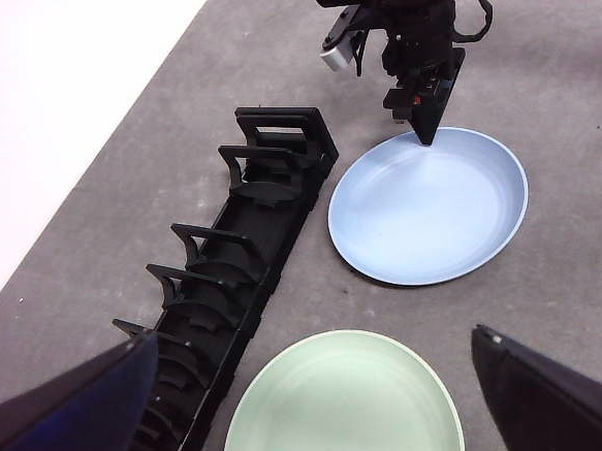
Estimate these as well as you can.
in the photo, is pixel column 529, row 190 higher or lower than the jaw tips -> Higher.
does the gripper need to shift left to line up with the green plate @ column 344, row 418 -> No.
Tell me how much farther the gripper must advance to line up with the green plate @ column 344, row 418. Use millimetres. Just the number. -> 214
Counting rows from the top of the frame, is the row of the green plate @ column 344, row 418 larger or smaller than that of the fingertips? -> Larger.
